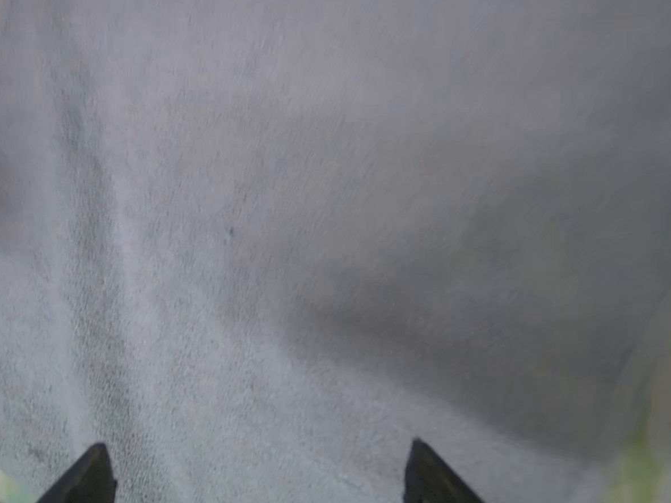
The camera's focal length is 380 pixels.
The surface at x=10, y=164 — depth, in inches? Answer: Close to 7.6 in.
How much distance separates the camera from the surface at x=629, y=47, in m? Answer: It's roughly 0.146 m from the lens.
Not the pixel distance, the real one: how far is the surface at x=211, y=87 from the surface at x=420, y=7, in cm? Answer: Close to 9.2 cm.
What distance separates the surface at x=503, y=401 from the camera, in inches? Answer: 6.1 in from the camera.
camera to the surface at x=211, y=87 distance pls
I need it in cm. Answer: Depth: 16.9 cm.
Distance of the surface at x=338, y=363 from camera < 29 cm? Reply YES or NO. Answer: YES
